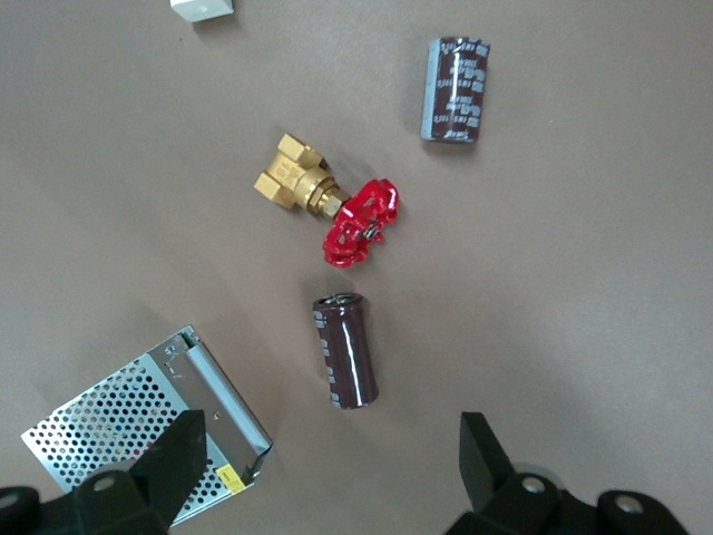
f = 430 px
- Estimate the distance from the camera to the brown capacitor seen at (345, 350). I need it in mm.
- roughly 238 mm
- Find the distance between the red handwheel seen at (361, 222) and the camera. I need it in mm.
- roughly 208 mm
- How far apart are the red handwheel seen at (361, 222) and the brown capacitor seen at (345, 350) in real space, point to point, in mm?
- roughly 74 mm
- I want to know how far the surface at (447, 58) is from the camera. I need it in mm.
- roughly 203 mm
